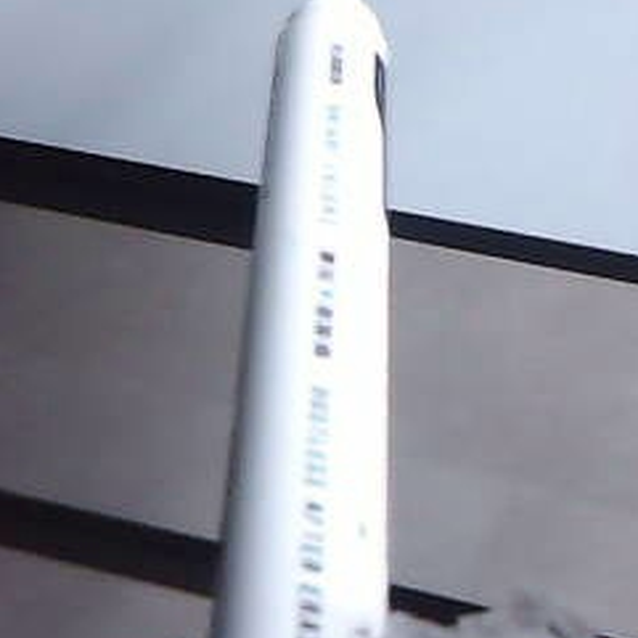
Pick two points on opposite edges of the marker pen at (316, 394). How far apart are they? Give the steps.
True span: about 1.4 cm
Endpoints: (241, 385), (388, 404)
Span in pixels = sqrt((388 - 241)^2 + (404 - 385)^2) = 148 px
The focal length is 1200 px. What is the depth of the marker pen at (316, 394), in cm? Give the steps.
Distance = focal length * true span / span in pixels = 1200 * 1.4 / 148 = 11.4 cm
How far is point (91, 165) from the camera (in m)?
0.563
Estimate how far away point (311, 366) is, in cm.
11.1
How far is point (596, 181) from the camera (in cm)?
49.0
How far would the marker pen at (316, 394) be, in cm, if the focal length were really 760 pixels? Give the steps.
Distance = focal length * true span / span in pixels = 760 * 1.4 / 148 = 7.2 cm
